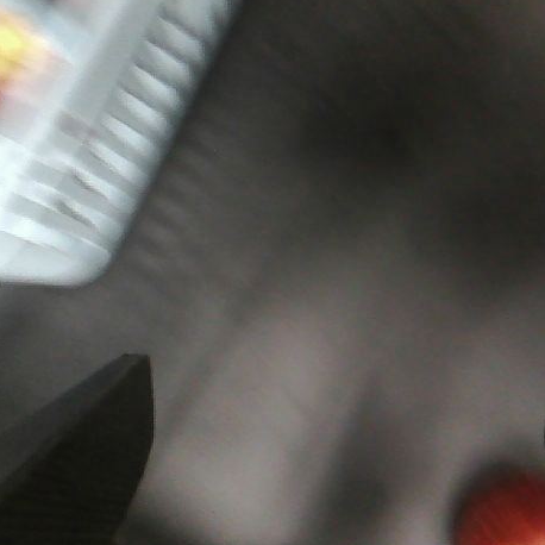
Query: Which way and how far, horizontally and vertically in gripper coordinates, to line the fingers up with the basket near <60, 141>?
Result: Left: 0.114 m / up: 0.028 m.
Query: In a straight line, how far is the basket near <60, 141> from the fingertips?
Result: Approx. 0.176 m.
